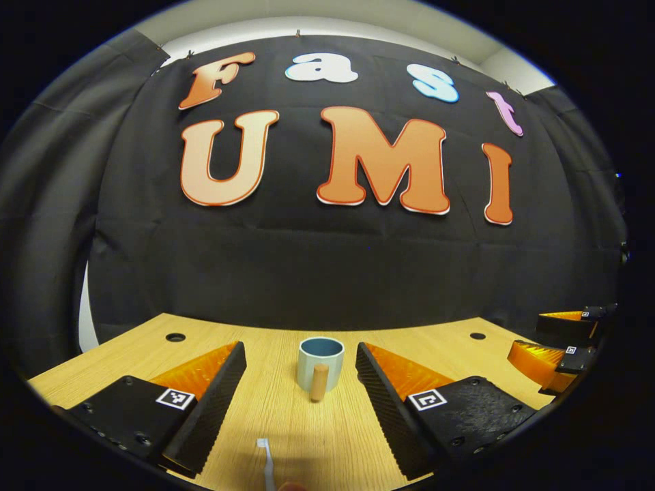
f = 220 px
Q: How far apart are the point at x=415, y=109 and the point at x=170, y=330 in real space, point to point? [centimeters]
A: 104.4 cm
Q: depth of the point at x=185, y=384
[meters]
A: 0.069 m, roughly.
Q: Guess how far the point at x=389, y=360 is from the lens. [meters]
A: Its depth is about 0.113 m.
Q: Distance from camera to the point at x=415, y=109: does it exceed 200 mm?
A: Yes
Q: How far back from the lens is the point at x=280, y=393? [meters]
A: The depth is 0.291 m.
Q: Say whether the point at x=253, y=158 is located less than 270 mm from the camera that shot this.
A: No
